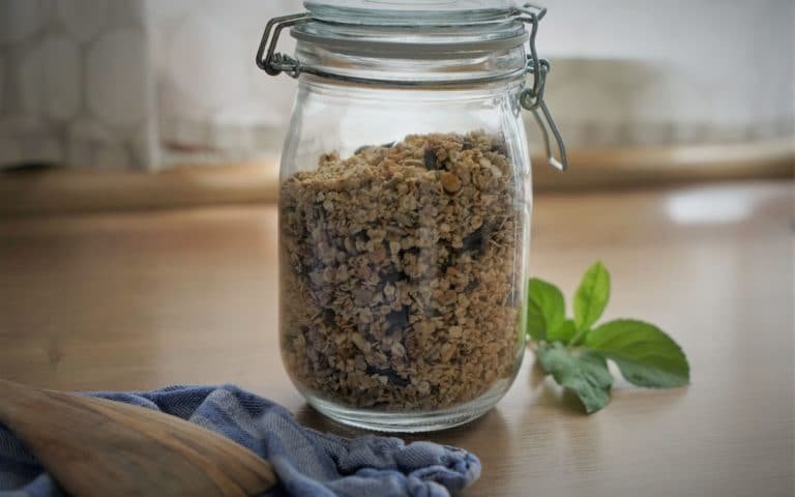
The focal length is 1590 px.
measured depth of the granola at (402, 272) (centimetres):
61.5
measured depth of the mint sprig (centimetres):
71.0
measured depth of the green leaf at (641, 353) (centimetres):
70.2
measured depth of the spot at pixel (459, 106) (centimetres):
63.8
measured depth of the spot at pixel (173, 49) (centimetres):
90.4
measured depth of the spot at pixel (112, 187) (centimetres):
92.3
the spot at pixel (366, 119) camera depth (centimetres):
64.3
